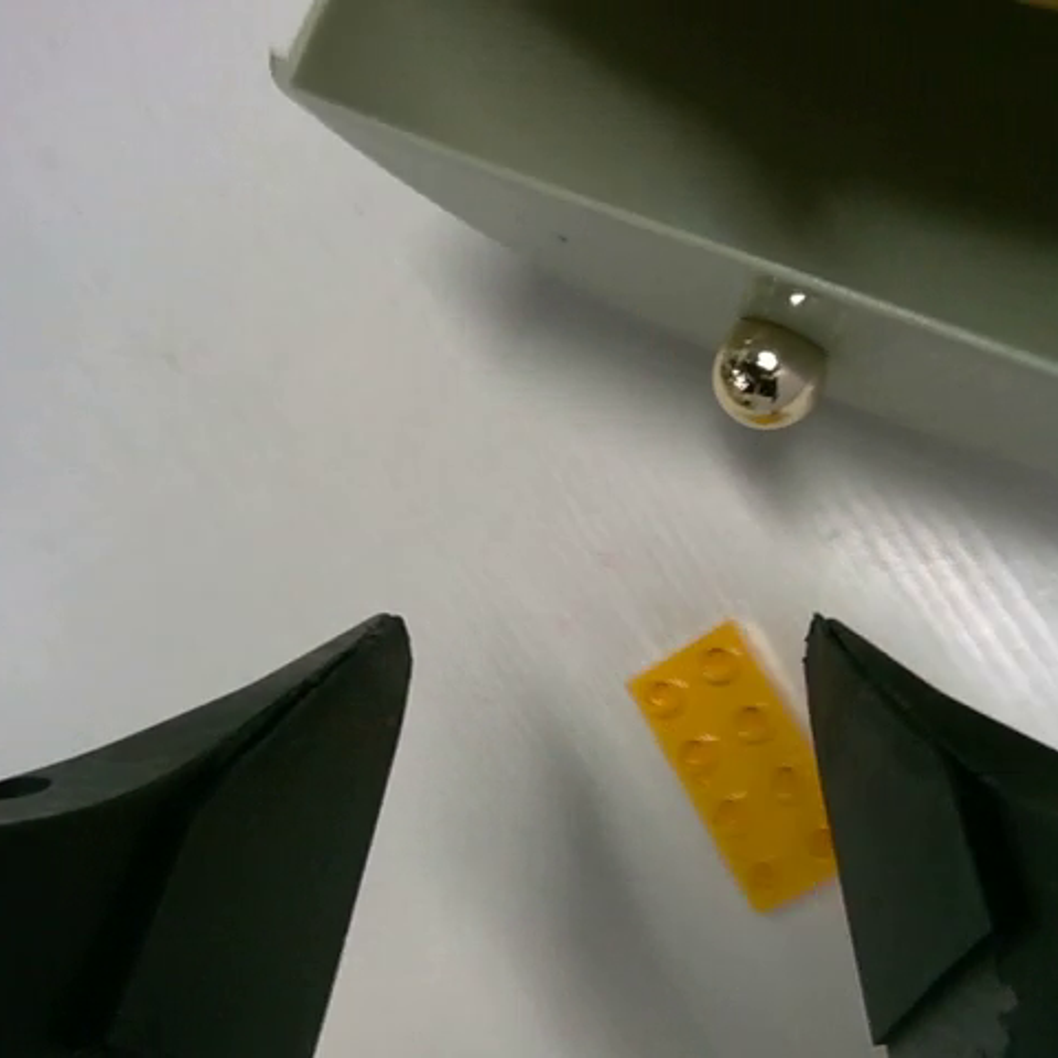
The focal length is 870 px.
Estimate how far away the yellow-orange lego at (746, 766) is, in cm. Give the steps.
Physical size ~ 6.2 cm
Opposite edges: (680, 651), (815, 884)
Size in the image = sqrt((815 - 680)**2 + (884 - 651)**2) = 269 px
Distance = focal length * physical size / size in the image = 870 * 6.2 / 269 = 20.1 cm
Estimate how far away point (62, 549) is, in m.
0.290
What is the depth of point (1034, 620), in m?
0.209
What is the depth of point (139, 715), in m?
0.275
